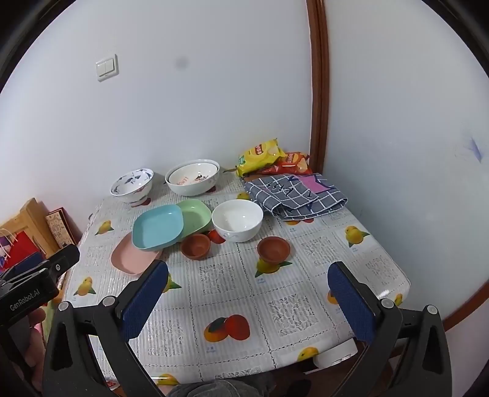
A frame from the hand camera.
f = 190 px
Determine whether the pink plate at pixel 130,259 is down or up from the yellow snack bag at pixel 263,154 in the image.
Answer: down
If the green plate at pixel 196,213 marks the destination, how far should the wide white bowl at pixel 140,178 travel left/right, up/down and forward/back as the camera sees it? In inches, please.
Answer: right by 11 inches, down by 5 inches, back by 4 inches
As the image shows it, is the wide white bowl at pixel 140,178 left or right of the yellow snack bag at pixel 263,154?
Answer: left
